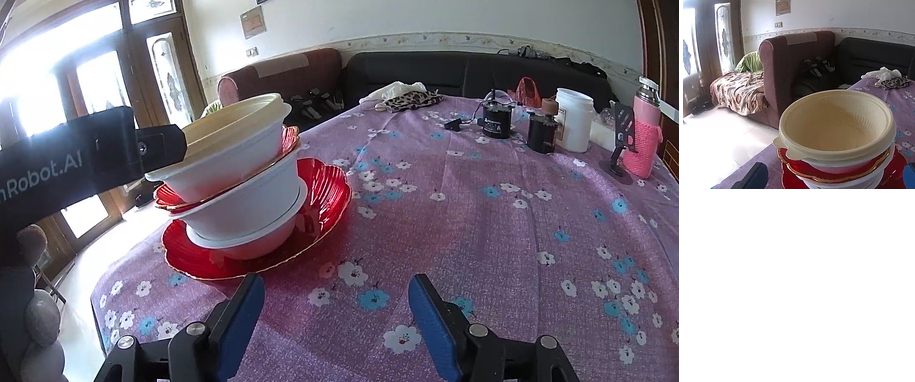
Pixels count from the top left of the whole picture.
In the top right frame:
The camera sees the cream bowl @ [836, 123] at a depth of 24.5 cm.
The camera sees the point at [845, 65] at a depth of 167.5 cm.
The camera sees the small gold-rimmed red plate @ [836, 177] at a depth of 15.6 cm.
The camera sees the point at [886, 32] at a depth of 152.5 cm.
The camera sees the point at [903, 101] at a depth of 48.1 cm.
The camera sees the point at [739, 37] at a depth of 308.5 cm.
